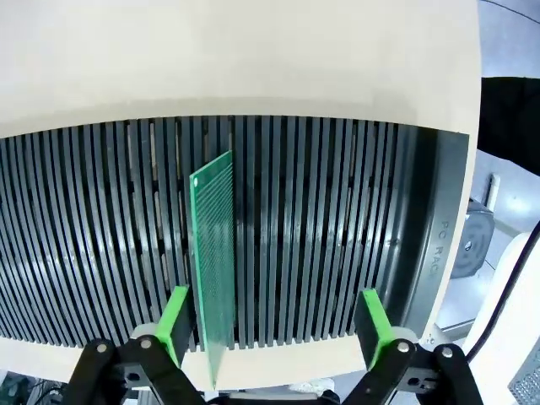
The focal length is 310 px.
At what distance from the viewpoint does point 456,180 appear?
18.7cm

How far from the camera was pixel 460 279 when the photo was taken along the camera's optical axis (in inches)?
58.78

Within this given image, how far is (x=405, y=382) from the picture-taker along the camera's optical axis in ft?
0.284

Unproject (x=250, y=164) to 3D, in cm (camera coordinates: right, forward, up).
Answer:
(-1.2, 18.4, 2.8)

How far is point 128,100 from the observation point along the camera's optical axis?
0.577 feet

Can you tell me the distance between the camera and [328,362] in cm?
28.4

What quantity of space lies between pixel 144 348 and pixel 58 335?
189mm

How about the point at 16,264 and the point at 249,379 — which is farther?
the point at 249,379

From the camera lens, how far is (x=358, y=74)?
0.196 meters

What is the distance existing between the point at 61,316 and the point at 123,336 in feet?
0.187

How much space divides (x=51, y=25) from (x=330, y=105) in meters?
0.214

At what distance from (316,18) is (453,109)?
14.0cm

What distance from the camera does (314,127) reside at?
7.18 inches

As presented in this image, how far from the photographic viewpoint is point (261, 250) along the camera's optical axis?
20.4 centimetres

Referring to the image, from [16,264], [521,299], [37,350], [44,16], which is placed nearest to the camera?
[44,16]

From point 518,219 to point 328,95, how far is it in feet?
6.718

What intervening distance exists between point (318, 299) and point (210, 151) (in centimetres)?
14.0

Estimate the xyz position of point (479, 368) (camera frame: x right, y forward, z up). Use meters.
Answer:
(0.372, 0.388, -0.278)

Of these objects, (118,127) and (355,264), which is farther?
(355,264)

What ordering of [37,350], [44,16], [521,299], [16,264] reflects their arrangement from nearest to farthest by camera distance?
[44,16] < [16,264] < [37,350] < [521,299]

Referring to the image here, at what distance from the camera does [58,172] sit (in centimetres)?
16.3

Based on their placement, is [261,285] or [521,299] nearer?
[261,285]

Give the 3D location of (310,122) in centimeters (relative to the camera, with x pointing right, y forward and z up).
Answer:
(2.6, 18.4, 5.6)
